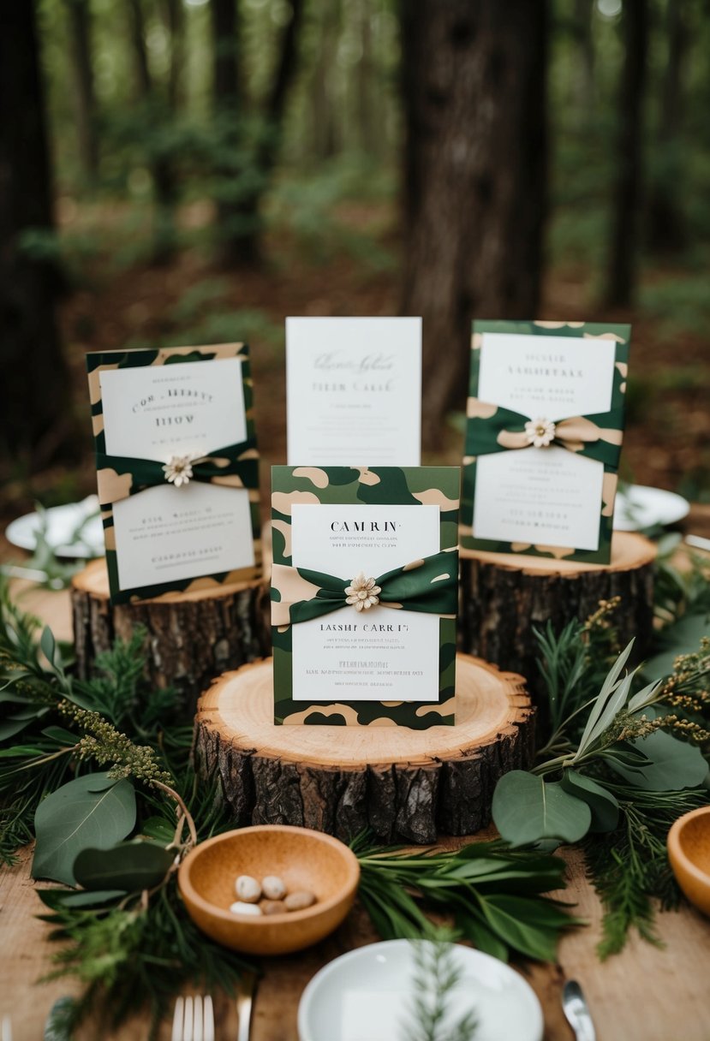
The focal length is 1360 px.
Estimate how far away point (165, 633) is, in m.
1.065
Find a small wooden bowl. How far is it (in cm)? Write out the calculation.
Location: (259, 862)
Opposite edges: (180, 891), (357, 881)
Span in the image = √((357 - 180)² + (891 - 881)²) = 177 px
True span ≈ 10.9 cm
Distance = focal length · true span / span in the image = 1360 · 10.9 / 177 = 83.8 cm
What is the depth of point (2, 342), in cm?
190.8
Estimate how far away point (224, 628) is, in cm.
108.1
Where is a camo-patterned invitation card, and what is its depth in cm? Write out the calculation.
Location: (176, 468)
Opposite edges: (170, 347), (182, 589)
Span in the image = √((182 - 170)² + (589 - 347)²) = 242 px
True span ≈ 18.6 cm
Distance = focal length · true span / span in the image = 1360 · 18.6 / 242 = 104.5 cm
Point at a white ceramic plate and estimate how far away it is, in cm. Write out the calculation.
Location: (647, 508)
Opposite edges: (614, 510), (689, 504)
Span in the image = √((689 - 614)² + (510 - 504)²) = 75 px
True span ≈ 7.7 cm
Distance = focal length · true span / span in the image = 1360 · 7.7 / 75 = 139.6 cm
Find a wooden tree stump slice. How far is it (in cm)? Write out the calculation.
Location: (363, 758)
Opposite edges: (198, 761), (529, 758)
Span in the image = √((529 - 198)² + (761 - 758)²) = 331 px
True span ≈ 22.1 cm
Distance = focal length · true span / span in the image = 1360 · 22.1 / 331 = 90.8 cm
